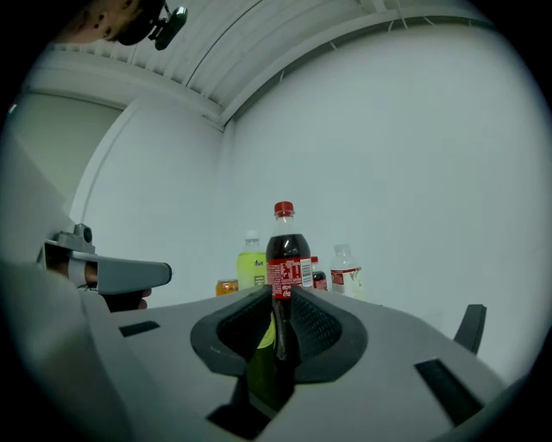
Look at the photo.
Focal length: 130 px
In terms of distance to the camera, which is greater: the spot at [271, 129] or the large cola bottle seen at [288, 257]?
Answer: The spot at [271, 129].
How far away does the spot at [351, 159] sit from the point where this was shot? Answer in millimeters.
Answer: About 444 mm.
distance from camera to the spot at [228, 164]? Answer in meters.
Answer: About 1.067 m.
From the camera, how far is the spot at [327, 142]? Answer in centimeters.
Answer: About 52.3 cm.
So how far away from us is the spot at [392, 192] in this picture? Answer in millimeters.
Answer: About 340 mm.
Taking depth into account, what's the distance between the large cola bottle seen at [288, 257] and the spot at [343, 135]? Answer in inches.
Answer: About 23.5 in.
